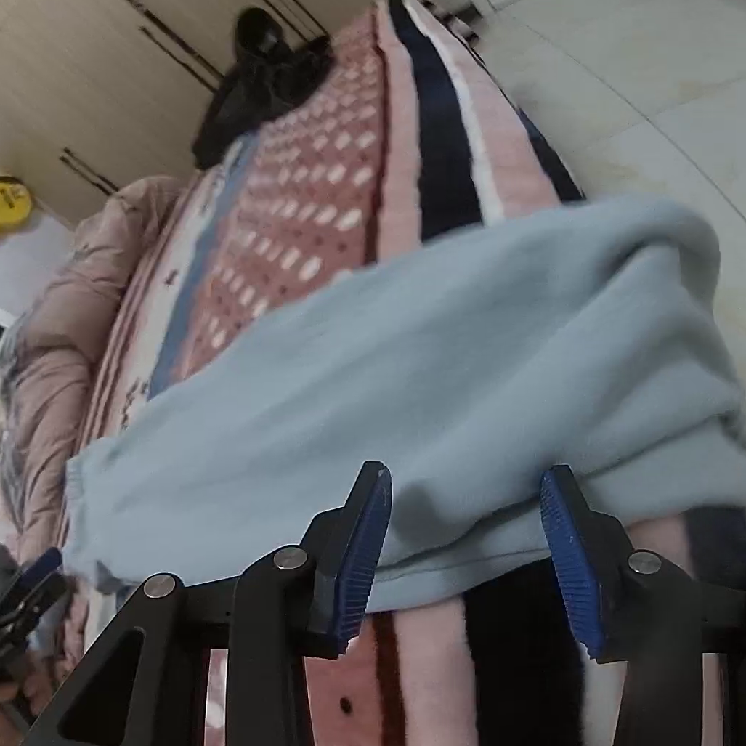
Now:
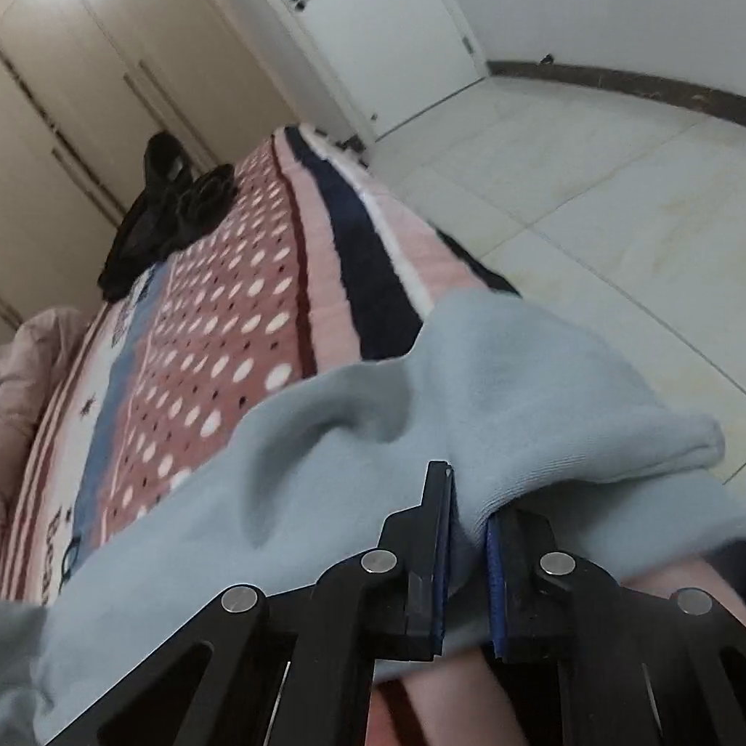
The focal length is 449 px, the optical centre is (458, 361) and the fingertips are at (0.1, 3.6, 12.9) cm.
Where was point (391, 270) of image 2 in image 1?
[470, 176]
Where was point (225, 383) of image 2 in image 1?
[293, 279]
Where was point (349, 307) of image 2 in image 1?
[419, 216]
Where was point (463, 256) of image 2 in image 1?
[551, 166]
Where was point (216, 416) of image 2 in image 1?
[280, 310]
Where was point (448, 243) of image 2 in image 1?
[538, 149]
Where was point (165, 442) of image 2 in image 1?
[234, 331]
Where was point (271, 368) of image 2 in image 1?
[335, 272]
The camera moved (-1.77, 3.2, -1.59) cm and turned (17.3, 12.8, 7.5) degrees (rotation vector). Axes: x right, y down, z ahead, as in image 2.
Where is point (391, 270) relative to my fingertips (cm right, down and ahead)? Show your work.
Same point in image 1: (470, 176)
Lens distortion: too large to triangulate
Estimated depth: about 28.1 cm
Right of the camera = (x - centre x) * depth / focal length = (391 - 458) * 28.1 / 449 = -4.2 cm
Down from the camera = (y - centre y) * depth / focal length = (270 - 361) * 28.1 / 449 = -5.7 cm
From the fingertips = (right, down, depth) - fingertips = (-4.2, -5.7, 28.1) - (0.1, 3.6, 12.9) = (-4.3, -9.3, 15.2) cm
Between the fingers? no
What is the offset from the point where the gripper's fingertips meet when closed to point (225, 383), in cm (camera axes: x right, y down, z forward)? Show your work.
Same point in image 1: (293, 279)
Lens distortion: too large to triangulate
Estimated depth: about 27.6 cm
Right of the camera: about -15.9 cm
Down from the camera: about 1.5 cm
From the fingertips = (right, down, depth) - fingertips = (-15.9, 1.5, 27.6) - (0.1, 3.6, 12.9) = (-16.0, -2.1, 14.7) cm
Between the fingers? no
